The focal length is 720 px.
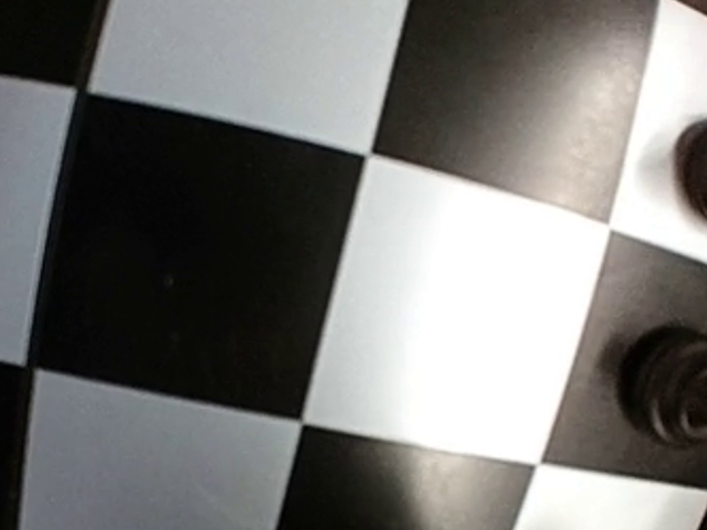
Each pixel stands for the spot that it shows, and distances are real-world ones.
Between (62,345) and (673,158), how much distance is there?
0.256ft

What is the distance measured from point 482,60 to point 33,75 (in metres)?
0.05

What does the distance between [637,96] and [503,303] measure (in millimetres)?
31

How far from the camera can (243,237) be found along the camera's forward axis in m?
0.08

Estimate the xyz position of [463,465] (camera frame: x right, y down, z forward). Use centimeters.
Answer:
(1.4, 2.5, 8.6)

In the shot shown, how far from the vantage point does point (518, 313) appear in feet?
0.28

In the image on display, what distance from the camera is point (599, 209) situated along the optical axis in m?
0.09

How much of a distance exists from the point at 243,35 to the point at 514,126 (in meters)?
0.03

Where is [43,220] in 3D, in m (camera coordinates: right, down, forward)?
(-0.034, -0.005, 0.074)

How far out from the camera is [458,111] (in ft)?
0.26

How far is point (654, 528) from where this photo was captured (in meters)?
0.09

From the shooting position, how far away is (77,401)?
7.7 centimetres

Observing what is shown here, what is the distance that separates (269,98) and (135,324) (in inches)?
1.14

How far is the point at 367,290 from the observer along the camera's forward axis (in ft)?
0.27

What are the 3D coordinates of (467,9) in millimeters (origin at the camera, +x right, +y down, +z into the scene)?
(13, -30, 79)

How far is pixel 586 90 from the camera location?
8.3 cm

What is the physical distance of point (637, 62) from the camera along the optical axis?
0.08m
